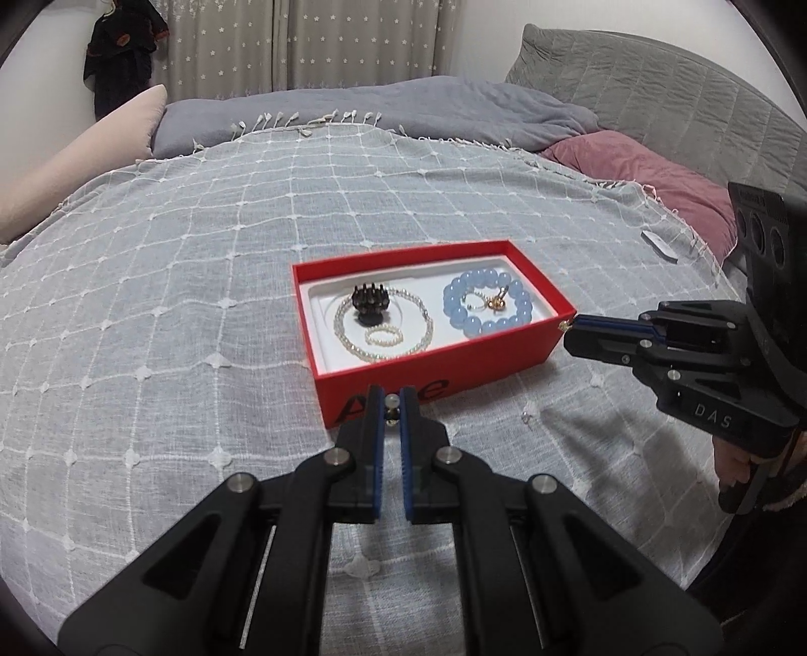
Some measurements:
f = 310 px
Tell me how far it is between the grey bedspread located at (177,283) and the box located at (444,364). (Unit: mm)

260 millimetres

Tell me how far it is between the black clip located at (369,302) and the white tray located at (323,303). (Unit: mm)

32 millimetres

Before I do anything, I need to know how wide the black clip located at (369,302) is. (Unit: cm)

2.2 centimetres

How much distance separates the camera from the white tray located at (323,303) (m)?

0.199 metres

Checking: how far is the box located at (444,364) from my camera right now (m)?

0.167 metres

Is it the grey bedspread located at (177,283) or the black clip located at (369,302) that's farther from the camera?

the grey bedspread

